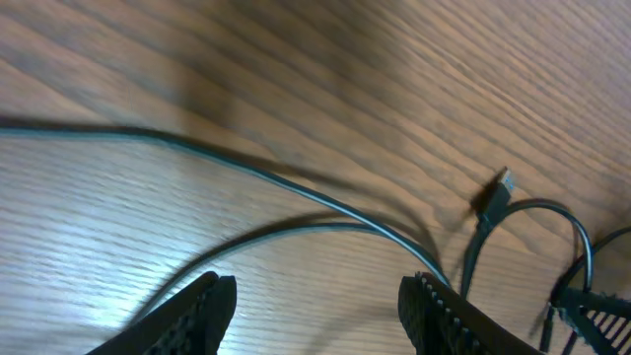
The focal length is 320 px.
1. Of the spot at pixel x=114, y=19 and the spot at pixel x=437, y=120, which sits deeper in the scene? Tell me briefly.
The spot at pixel x=437, y=120 is further away.
2. Under 60 centimetres from the camera, the spot at pixel x=581, y=196?
Yes.
3. What's the range from the camera to the spot at pixel x=582, y=188 (cm)? Round it. Tell me briefly.
Roughly 25 centimetres from the viewpoint.
4. does the spot at pixel x=160, y=81 exceed 6 centimetres in distance from the camera
Yes.
5. Work out how far the spot at pixel x=205, y=162 is from the spot at pixel x=582, y=188. Answer in cm. Round it. Tell me briefly.
28 centimetres or so.
6. What's the 3D distance the spot at pixel x=114, y=19 to the spot at pixel x=227, y=91 (cm)? Round it. Tell me briefly.
Approximately 5 centimetres.
7. What's the camera's distance to the spot at pixel x=205, y=162 (cm)? Round it. Tell me briefly.
Roughly 15 centimetres from the viewpoint.
